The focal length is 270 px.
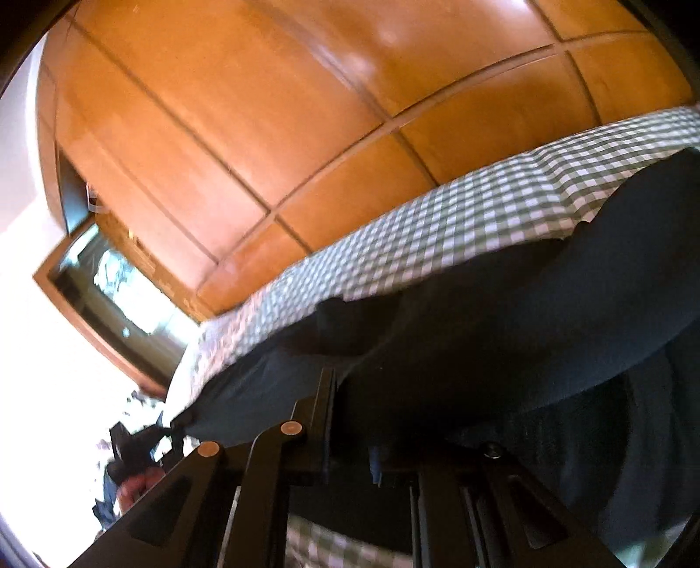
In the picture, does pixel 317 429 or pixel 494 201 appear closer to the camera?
pixel 317 429

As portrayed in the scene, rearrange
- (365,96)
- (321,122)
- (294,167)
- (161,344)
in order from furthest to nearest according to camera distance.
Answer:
(161,344) → (294,167) → (321,122) → (365,96)

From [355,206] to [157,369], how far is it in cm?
409.7

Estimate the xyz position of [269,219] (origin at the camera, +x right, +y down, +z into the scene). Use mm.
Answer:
(-206, -224, 681)

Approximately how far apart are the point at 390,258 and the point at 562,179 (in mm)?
259

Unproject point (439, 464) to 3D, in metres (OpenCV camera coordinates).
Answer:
(0.026, 0.045, 0.062)

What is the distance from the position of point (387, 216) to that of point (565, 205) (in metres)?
0.333

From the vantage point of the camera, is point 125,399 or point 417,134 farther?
point 125,399

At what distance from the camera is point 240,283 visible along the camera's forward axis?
0.957 m

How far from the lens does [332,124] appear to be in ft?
1.452

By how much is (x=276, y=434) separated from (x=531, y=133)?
545 mm

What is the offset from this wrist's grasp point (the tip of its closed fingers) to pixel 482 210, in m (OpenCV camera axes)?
(0.166, -0.150, 0.156)

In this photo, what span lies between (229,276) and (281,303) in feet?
1.610

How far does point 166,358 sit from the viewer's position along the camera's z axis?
3397 mm

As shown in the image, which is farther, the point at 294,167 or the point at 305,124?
the point at 294,167

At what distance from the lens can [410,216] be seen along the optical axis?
41.8 centimetres

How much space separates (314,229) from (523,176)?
1.646 ft

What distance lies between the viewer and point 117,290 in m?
2.722

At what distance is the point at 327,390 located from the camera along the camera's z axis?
0.319 feet

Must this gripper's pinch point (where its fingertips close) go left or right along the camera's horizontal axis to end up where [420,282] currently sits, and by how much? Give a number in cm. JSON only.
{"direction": "right", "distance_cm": 7.6}

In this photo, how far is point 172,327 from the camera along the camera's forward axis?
10.559 feet

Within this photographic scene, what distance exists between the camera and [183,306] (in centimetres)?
216.6

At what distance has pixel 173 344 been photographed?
3.486m

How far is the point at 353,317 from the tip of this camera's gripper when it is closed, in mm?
173

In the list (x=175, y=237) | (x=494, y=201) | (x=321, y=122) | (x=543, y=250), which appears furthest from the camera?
(x=175, y=237)

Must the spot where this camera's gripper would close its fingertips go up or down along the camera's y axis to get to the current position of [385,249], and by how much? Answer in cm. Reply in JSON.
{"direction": "up", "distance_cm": 11.8}

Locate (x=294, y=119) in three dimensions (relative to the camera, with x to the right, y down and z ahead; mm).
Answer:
(-106, -376, 450)
